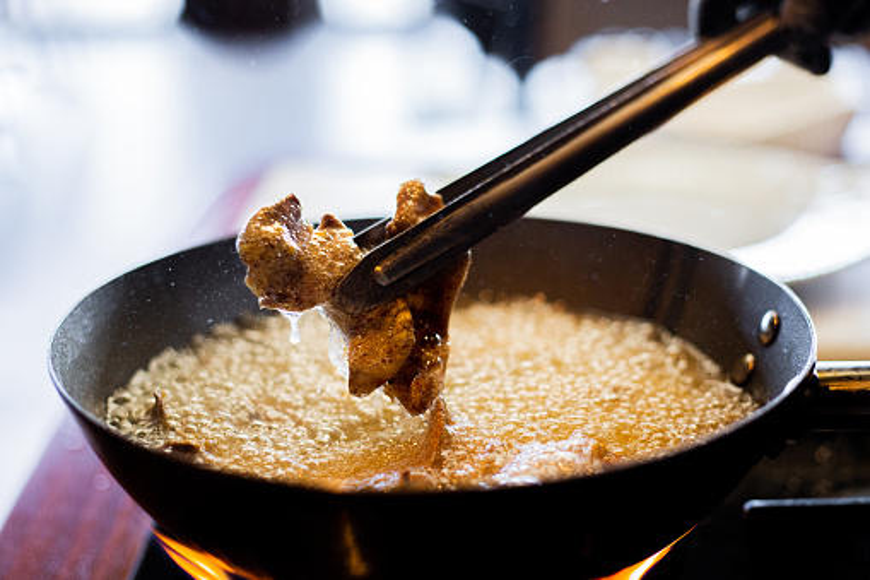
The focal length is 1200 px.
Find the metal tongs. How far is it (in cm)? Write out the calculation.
Pixel: (549, 165)
Endpoints: (334, 298), (778, 21)
Size in pixels = √((778 - 334)² + (298 - 21)²) = 523 px
Real size ≈ 18.0 cm
Distance = focal length · real size / size in pixels = 1200 · 18.0 / 523 = 41.3 cm
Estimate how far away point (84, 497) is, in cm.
49.1
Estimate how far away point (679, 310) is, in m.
0.511
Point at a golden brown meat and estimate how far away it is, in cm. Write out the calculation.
Pixel: (370, 334)
Endpoints: (257, 213), (445, 368)
Size in pixels = √((445 - 257)² + (368 - 213)²) = 244 px
Real size ≈ 8.2 cm
Distance = focal length · real size / size in pixels = 1200 · 8.2 / 244 = 40.3 cm
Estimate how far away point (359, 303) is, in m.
0.399
